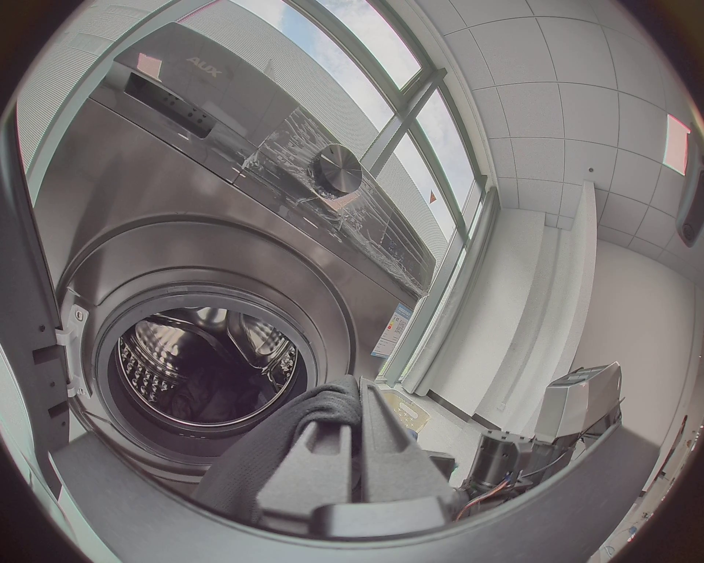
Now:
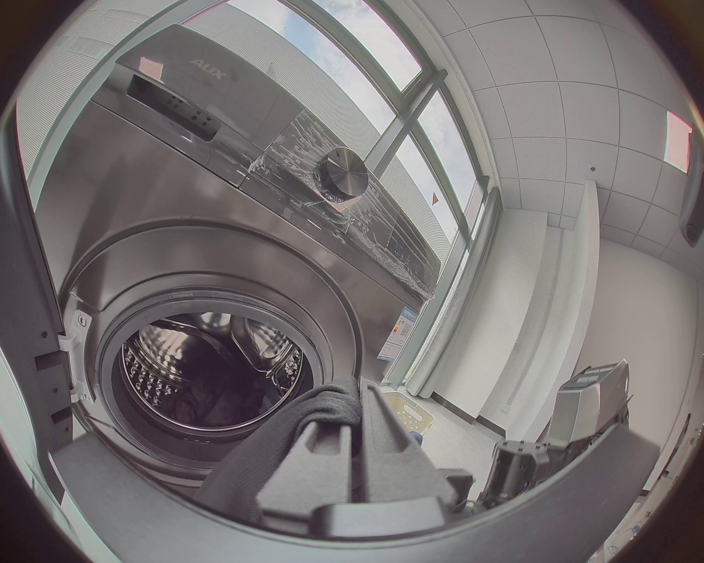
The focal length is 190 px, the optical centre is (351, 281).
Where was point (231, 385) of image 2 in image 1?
[226, 381]
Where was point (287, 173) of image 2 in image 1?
[281, 169]
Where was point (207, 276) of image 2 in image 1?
[201, 271]
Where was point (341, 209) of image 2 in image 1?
[336, 206]
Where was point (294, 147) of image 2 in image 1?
[288, 143]
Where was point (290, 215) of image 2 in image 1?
[286, 213]
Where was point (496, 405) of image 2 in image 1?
[492, 403]
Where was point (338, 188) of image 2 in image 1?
[331, 185]
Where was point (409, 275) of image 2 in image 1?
[403, 272]
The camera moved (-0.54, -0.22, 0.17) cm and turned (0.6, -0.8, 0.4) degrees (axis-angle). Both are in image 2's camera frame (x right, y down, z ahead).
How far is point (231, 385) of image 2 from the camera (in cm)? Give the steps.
Match in image 1: (226, 381)
Lens distortion: too large to triangulate
Depth by eye ≈ 37.2 cm
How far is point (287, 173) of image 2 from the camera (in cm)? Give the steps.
Match in image 1: (281, 169)
Lens distortion: too large to triangulate
Depth by eye ≈ 16.4 cm
